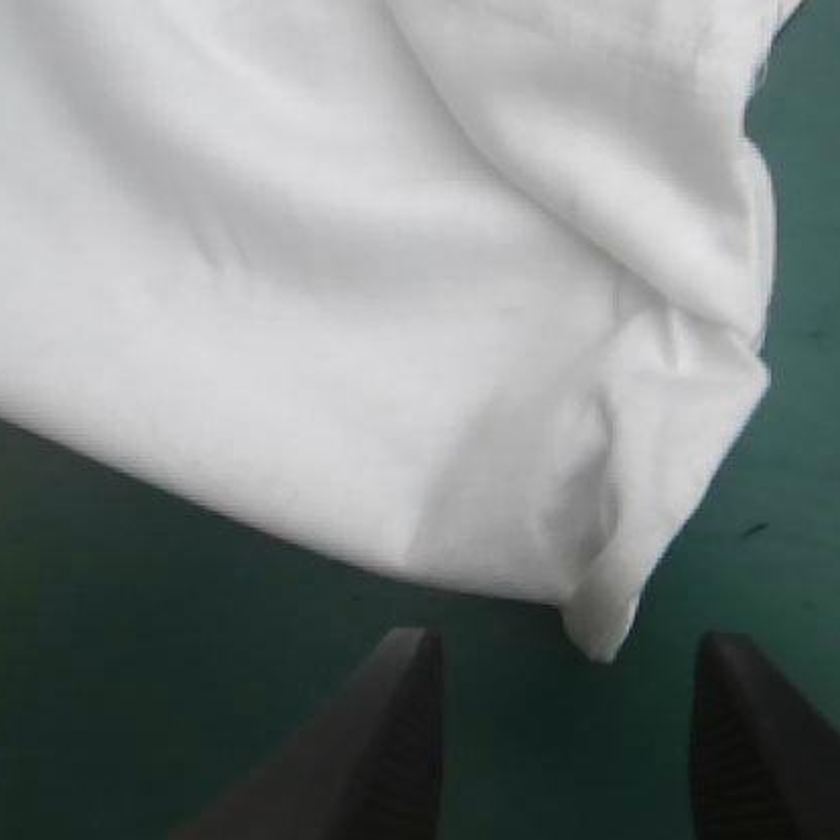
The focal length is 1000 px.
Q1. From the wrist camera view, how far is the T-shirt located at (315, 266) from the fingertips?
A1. 4.5 inches

